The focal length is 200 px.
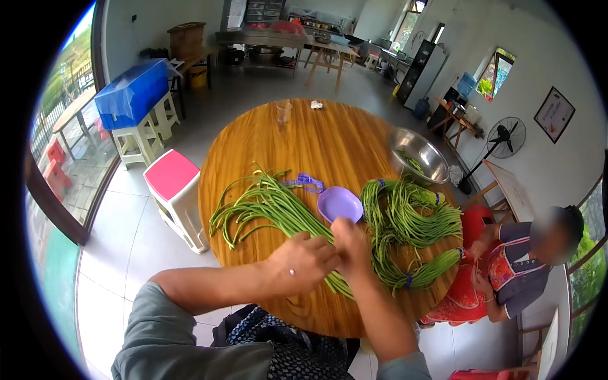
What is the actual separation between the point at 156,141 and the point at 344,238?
180.5 cm

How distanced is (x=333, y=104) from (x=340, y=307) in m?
0.973

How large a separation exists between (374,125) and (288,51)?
3198 millimetres

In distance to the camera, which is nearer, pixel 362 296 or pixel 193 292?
pixel 193 292

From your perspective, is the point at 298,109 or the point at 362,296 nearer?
the point at 362,296

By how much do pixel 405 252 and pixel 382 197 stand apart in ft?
0.690

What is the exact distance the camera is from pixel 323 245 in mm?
294

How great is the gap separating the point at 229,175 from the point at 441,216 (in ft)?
2.561

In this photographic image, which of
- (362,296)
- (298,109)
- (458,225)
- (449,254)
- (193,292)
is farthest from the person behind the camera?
(298,109)

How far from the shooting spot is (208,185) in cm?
51.5

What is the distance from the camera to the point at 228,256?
1.366ft

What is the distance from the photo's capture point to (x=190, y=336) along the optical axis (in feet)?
0.594

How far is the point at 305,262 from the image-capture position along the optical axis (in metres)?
0.268

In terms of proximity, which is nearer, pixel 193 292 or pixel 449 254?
pixel 193 292

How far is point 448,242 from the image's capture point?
64.6 centimetres

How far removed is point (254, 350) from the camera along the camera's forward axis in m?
0.229

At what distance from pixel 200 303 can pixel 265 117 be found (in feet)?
2.461

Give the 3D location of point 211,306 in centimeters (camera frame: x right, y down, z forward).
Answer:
(-16.9, 17.2, 22.6)

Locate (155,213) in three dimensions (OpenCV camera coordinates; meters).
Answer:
(-1.186, 0.137, 1.009)

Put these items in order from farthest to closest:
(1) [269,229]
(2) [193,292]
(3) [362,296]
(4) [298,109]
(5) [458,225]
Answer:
(4) [298,109] → (5) [458,225] → (1) [269,229] → (3) [362,296] → (2) [193,292]

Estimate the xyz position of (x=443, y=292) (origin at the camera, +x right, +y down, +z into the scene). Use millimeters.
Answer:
(407, 331, 495)

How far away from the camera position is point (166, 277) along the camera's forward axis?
8.11 inches

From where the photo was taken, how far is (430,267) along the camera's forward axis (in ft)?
1.641
